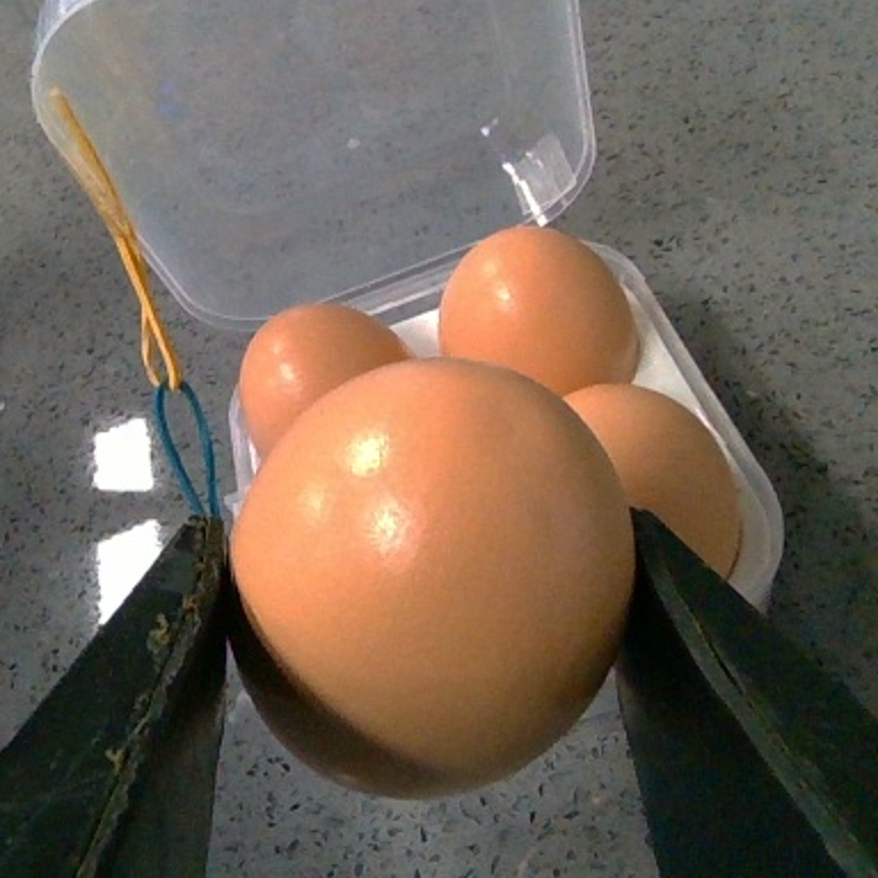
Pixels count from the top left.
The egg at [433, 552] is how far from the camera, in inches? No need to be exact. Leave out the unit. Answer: 3
